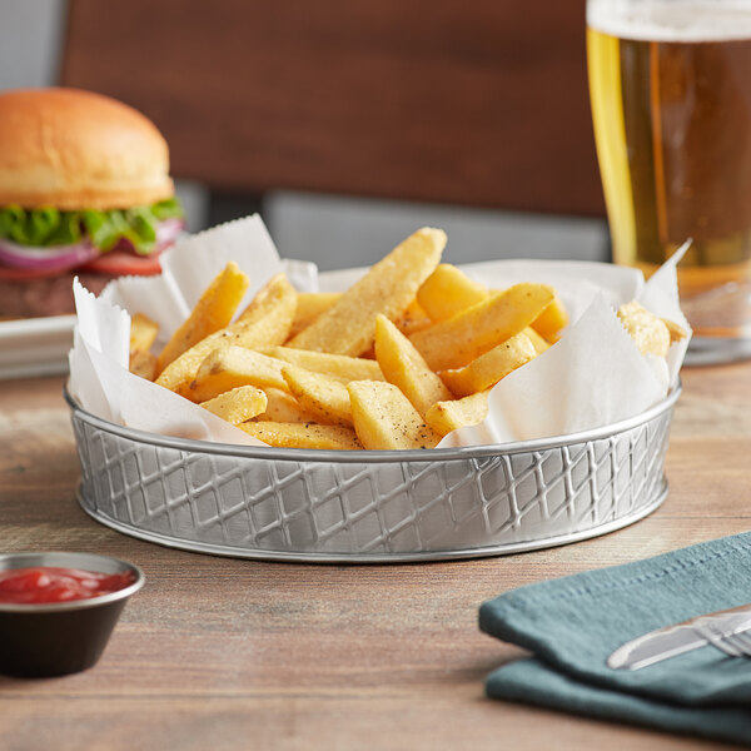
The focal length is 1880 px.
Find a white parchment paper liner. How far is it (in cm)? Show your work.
Location: (515, 406)
Endpoints: (74, 336), (685, 351)
Apparent size = √((685 − 74)² + (351 − 336)²) = 611 px
Actual size ≈ 20.3 cm
Distance = focal length × actual size ÷ apparent size = 1880 × 20.3 ÷ 611 = 62.5 cm
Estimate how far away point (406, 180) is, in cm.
139.6
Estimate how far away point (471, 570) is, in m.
0.605
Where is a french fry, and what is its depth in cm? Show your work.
Location: (374, 297)
Endpoints: (316, 349), (444, 233)
Apparent size = √((444 − 316)² + (349 − 233)²) = 173 px
Actual size ≈ 6.2 cm
Distance = focal length × actual size ÷ apparent size = 1880 × 6.2 ÷ 173 = 67.4 cm
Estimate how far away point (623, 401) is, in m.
0.617
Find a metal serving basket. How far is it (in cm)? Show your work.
Location: (371, 493)
Endpoints: (80, 498), (666, 488)
Apparent size = √((666 − 80)² + (498 − 488)²) = 586 px
Actual size ≈ 18.9 cm
Distance = focal length × actual size ÷ apparent size = 1880 × 18.9 ÷ 586 = 60.6 cm
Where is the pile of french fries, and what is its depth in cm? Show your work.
Location: (363, 352)
Endpoints: (134, 371), (675, 326)
Apparent size = √((675 − 134)² + (371 − 326)²) = 543 px
Actual size ≈ 18.4 cm
Distance = focal length × actual size ÷ apparent size = 1880 × 18.4 ÷ 543 = 63.7 cm
